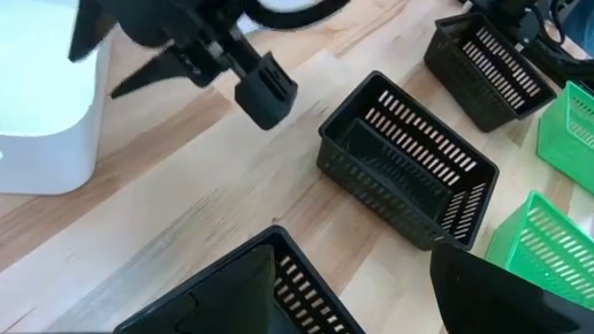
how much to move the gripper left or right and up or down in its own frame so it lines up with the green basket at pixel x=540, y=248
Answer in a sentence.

The sideways and vertical offset from the gripper's axis to the green basket at pixel x=540, y=248 is 22.8 cm to the right and 13.2 cm down.

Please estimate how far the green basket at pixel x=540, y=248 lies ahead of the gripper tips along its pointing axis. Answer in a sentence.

The green basket at pixel x=540, y=248 lies ahead of the gripper tips, along the gripper axis, by 25.8 cm.

